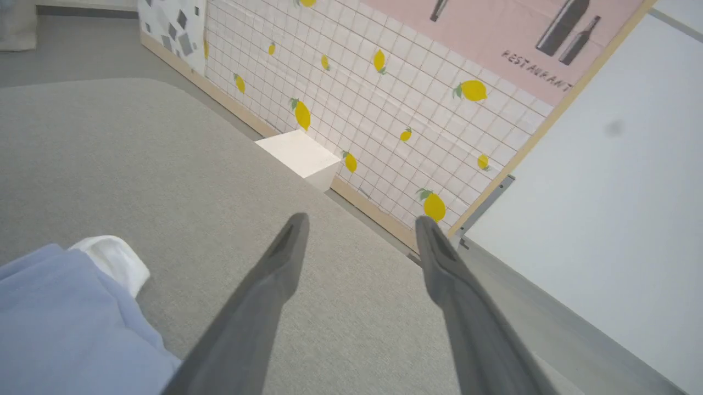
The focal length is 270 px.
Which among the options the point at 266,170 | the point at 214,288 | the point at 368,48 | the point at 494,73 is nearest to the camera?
the point at 214,288

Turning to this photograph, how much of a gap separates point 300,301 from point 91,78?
52.94 inches

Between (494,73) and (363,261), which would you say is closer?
(363,261)

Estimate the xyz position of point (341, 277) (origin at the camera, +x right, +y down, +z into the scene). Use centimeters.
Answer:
(-1.3, 10.7, 35.8)

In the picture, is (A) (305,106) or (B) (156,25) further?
(B) (156,25)

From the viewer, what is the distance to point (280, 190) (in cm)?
43.9

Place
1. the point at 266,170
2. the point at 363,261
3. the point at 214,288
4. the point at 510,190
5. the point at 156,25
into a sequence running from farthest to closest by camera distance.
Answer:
the point at 156,25
the point at 510,190
the point at 266,170
the point at 363,261
the point at 214,288

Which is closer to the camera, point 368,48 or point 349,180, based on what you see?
point 368,48

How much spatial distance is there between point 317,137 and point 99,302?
0.837 metres

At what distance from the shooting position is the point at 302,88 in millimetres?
936

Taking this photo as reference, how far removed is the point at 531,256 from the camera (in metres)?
0.924

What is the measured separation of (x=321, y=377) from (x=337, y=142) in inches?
30.80

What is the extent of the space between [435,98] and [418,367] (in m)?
0.645

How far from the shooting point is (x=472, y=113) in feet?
2.287

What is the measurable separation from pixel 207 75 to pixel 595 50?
51.89 inches

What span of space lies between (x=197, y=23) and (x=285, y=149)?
0.705 metres

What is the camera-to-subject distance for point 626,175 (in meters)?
0.711

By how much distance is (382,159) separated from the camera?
88.5 cm

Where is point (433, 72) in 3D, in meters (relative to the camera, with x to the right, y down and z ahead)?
(0.216, -0.329, 0.707)

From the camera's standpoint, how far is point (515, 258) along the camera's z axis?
0.955 metres

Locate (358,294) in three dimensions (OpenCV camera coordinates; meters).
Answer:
(0.010, 0.126, 0.349)

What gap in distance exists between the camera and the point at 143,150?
39.7 centimetres

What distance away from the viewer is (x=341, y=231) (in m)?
0.421
